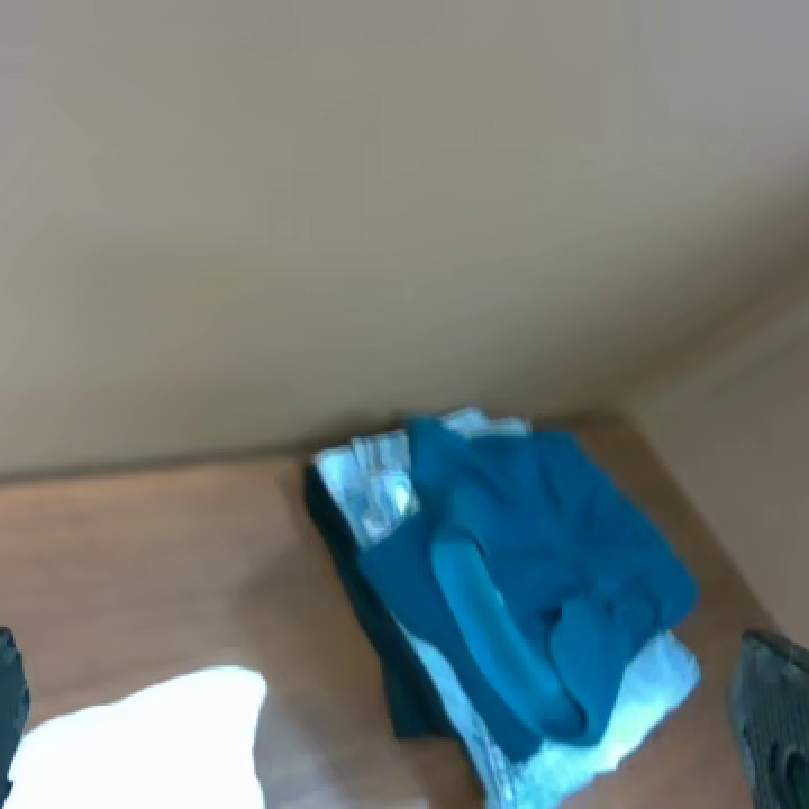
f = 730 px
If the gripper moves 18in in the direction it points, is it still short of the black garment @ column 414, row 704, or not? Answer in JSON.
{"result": false}
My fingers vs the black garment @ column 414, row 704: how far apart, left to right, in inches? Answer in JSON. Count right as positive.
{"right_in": 0.8}
